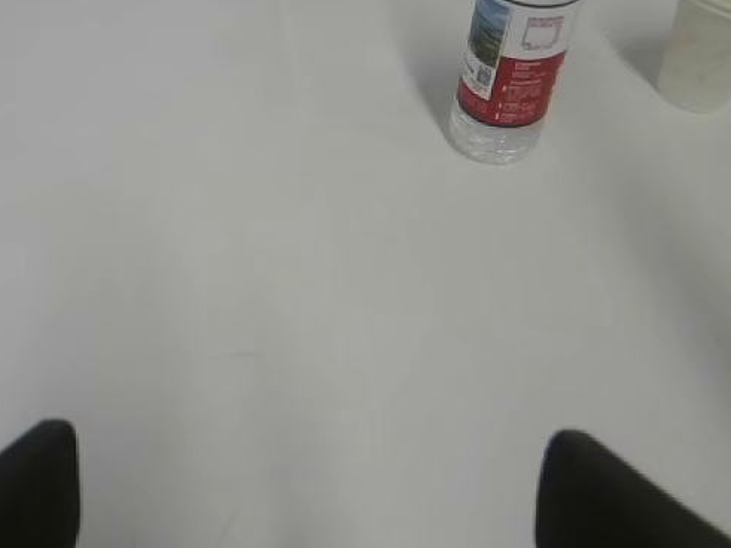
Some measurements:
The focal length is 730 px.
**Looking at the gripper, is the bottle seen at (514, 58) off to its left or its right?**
right

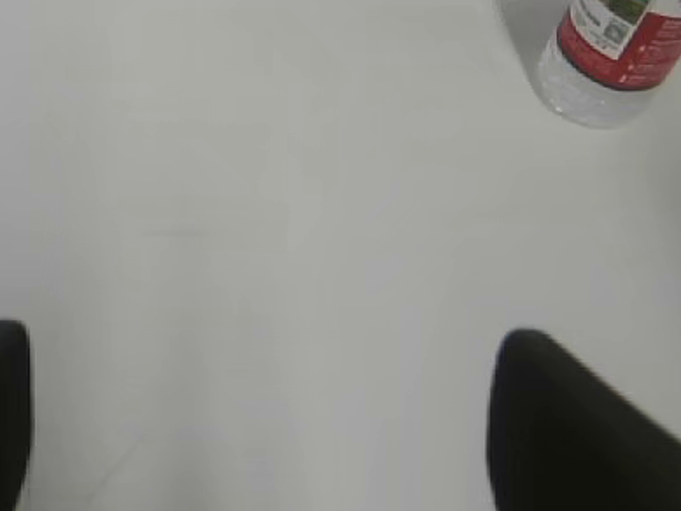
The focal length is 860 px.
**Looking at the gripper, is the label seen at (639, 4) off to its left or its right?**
right

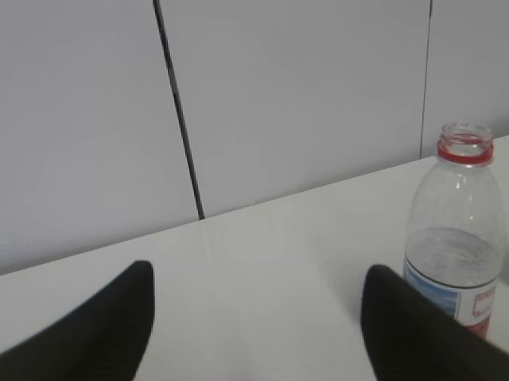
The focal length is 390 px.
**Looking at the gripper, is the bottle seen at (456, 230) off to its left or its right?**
right

